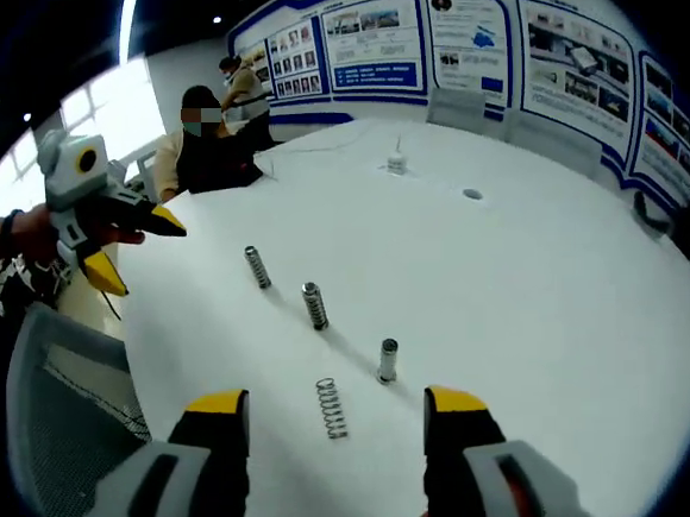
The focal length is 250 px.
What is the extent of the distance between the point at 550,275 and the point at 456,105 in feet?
5.99

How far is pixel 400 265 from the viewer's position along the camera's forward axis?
29.9 cm

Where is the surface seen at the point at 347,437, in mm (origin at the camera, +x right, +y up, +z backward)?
(3, -139, -158)

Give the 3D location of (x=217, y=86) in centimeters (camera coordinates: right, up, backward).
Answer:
(-221.6, 312.1, -323.0)

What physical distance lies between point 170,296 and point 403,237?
13.68 inches

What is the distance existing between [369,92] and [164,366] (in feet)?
8.99

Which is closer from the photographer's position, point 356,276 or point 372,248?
point 356,276

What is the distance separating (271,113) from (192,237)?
382.5 centimetres

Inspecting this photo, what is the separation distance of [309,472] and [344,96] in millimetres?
3028

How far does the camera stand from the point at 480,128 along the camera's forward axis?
145.1 centimetres

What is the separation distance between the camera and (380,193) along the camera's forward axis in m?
0.44

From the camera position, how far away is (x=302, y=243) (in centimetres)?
35.3

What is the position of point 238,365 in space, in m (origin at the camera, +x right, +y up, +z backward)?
(-0.105, -0.105, -0.215)

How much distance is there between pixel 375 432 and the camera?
160mm

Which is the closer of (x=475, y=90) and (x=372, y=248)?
(x=372, y=248)

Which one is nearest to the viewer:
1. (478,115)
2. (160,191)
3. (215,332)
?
(215,332)

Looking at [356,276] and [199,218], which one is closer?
[356,276]

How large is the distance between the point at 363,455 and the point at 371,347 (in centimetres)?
10.0

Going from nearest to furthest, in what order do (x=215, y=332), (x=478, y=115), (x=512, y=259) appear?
(x=215, y=332) < (x=512, y=259) < (x=478, y=115)

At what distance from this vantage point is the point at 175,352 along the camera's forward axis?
0.23m

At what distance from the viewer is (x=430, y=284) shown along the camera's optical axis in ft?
0.89

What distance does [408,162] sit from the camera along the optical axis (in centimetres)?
55.9

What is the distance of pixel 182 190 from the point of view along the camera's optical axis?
87.7 cm
